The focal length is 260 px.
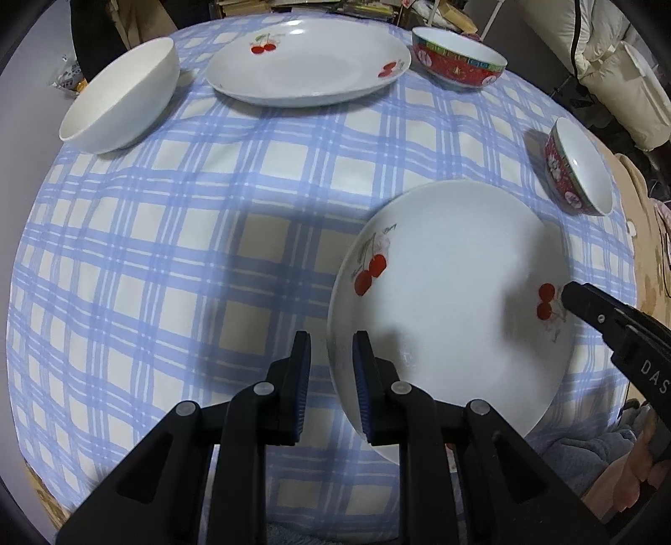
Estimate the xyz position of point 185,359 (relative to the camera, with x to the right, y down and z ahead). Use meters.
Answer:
(-0.093, 0.055, 0.140)

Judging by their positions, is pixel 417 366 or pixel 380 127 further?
pixel 380 127

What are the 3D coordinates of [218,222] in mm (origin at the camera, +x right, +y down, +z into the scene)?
(-75, -33, 158)

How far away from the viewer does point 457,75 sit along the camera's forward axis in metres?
0.178

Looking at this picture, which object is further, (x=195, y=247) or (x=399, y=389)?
(x=195, y=247)

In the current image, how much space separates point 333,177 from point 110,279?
186 mm

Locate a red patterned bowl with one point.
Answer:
(457,59)

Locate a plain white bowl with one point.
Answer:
[122, 97]

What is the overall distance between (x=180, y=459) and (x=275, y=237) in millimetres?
134

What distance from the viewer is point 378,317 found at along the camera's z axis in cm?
13.8

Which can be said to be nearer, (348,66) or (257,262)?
(257,262)

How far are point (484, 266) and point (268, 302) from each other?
0.461 ft

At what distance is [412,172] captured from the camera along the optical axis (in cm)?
17.5

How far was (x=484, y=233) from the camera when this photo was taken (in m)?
0.147

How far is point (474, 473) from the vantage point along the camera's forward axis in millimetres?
44

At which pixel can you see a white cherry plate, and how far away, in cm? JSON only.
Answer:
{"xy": [453, 294], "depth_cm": 14.9}

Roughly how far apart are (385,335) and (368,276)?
35 mm

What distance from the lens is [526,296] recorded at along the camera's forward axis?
0.149 metres

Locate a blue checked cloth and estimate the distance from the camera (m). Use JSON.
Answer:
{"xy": [168, 252], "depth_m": 0.153}

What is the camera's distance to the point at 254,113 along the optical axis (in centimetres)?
17.6

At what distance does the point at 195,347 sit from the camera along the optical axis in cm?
14.1
